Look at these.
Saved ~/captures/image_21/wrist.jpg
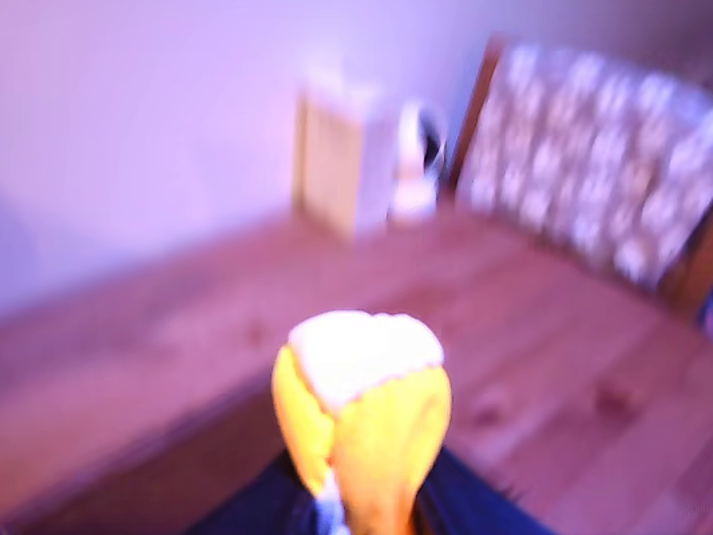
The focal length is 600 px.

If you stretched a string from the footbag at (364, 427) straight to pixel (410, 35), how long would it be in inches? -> 25.4 inches
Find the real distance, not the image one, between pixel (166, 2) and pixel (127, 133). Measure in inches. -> 4.3 inches
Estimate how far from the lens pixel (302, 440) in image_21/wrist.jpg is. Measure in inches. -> 3.5 inches
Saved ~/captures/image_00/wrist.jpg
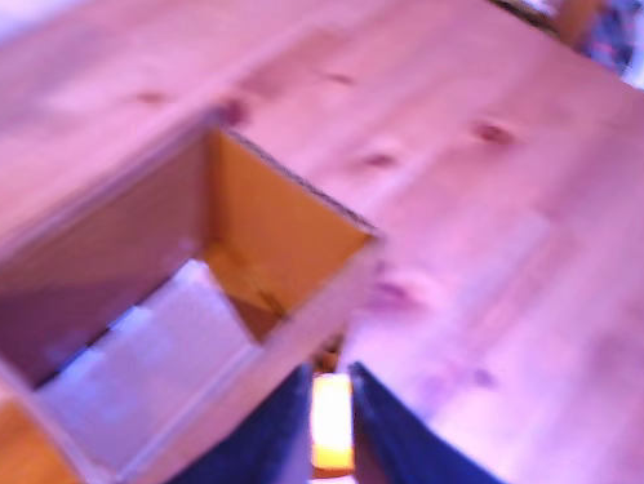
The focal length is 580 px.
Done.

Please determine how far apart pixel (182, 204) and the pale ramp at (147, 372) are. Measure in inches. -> 4.5 inches
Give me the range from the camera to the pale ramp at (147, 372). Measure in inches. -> 14.4 inches
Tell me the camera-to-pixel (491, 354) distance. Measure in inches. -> 16.2 inches
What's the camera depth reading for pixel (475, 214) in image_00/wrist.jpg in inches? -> 18.6 inches
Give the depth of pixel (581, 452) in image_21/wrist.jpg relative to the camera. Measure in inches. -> 17.7 inches
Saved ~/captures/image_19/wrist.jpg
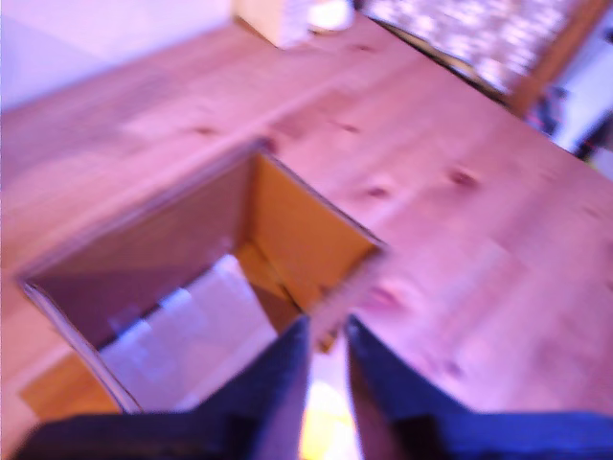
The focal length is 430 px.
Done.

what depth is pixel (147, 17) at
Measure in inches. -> 20.4 inches
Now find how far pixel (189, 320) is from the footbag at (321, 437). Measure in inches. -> 5.5 inches
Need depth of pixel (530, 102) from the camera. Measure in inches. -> 23.6 inches
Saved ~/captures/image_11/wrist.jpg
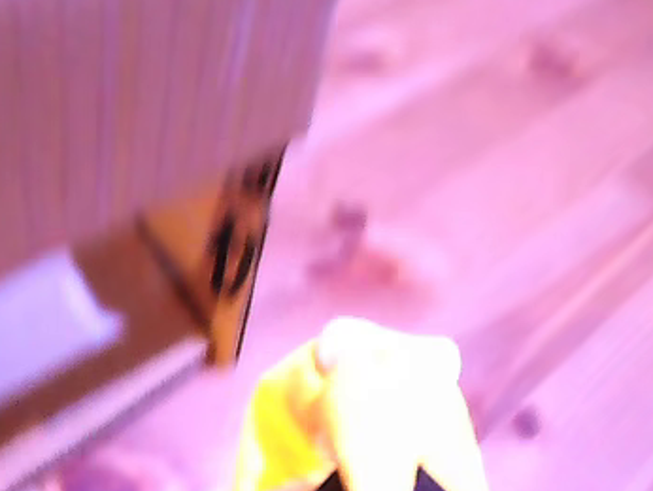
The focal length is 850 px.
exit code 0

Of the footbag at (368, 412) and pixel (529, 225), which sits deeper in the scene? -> pixel (529, 225)
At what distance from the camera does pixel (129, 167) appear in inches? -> 7.0 inches
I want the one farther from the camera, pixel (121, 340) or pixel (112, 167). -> pixel (121, 340)
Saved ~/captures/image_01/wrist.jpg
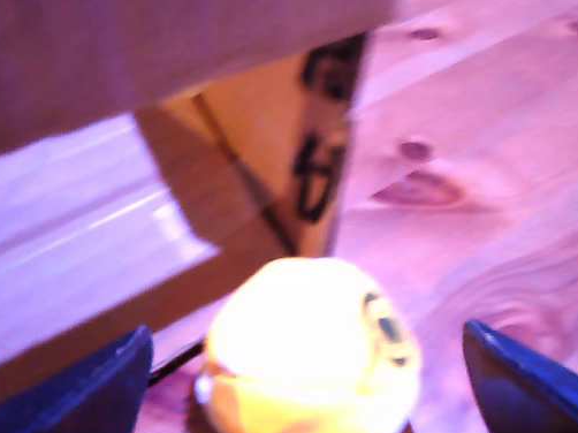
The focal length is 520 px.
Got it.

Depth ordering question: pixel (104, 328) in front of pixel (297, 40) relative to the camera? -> nope
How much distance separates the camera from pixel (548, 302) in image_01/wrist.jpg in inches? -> 7.1 inches
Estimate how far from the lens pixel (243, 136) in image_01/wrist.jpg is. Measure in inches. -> 7.0 inches
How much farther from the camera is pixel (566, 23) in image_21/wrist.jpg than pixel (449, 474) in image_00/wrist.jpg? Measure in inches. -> 30.2 inches
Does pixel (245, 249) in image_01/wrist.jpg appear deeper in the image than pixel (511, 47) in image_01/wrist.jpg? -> nope
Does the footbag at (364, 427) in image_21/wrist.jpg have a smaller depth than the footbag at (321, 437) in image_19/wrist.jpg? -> yep
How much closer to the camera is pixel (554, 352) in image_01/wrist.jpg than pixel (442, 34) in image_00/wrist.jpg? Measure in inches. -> 16.4 inches
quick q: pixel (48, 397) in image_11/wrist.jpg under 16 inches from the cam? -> yep
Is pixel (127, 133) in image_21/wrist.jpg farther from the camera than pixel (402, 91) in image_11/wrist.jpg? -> yep
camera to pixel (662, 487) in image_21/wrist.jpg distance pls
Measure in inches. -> 17.0 inches
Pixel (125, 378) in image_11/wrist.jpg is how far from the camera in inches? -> 10.7 inches
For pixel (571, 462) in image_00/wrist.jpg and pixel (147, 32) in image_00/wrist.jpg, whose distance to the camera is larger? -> pixel (147, 32) in image_00/wrist.jpg
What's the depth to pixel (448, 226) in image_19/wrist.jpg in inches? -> 18.3 inches
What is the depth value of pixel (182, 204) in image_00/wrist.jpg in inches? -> 13.1 inches
